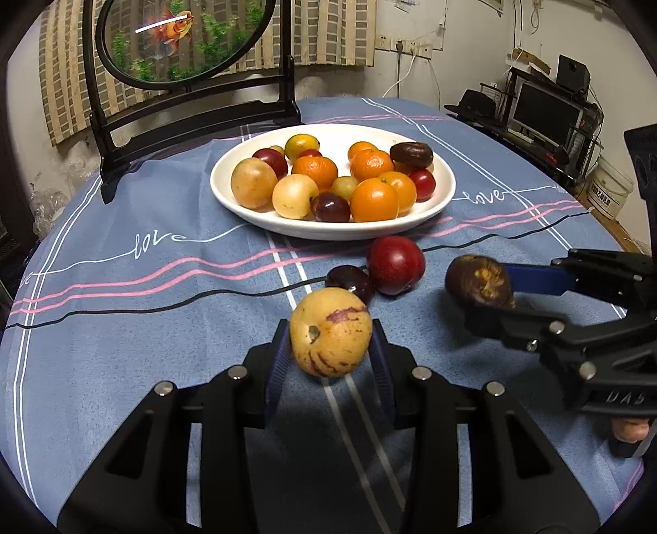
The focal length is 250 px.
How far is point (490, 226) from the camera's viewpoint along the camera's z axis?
225mm

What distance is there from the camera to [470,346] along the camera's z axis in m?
0.142

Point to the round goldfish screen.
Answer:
(180,41)

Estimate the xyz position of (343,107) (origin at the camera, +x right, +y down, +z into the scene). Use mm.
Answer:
(33, -337, 486)

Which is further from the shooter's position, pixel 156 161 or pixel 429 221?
pixel 156 161

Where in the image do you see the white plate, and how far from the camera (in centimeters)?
[255,222], 18.2 centimeters

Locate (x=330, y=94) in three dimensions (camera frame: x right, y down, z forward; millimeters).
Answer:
(8, -742, 954)

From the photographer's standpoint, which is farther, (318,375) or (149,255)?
(149,255)

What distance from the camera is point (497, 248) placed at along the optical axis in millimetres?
196

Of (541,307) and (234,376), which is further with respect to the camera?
(541,307)

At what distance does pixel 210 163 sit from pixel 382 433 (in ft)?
1.145

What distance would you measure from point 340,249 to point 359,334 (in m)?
0.103

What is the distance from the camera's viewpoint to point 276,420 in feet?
0.369

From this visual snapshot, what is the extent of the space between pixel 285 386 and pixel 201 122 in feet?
1.383

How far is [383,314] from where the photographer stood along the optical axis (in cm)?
16.2

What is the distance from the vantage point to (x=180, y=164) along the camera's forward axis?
30.7 centimetres

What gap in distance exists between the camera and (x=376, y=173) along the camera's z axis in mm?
226

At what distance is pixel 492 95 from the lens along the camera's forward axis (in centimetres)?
99.0

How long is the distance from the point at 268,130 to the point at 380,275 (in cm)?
39.2
